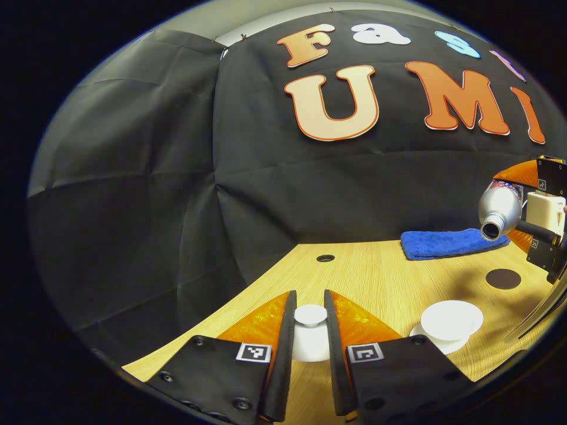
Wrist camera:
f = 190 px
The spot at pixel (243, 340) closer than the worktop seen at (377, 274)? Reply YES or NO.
YES
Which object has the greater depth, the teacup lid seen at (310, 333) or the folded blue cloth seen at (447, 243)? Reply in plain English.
Seen from the camera, of the teacup lid seen at (310, 333) and the folded blue cloth seen at (447, 243) the further one is the folded blue cloth.
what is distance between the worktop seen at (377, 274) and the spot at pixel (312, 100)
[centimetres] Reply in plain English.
The spot at pixel (312, 100) lies at a distance from the worktop seen at (377, 274) of about 62.5 cm.
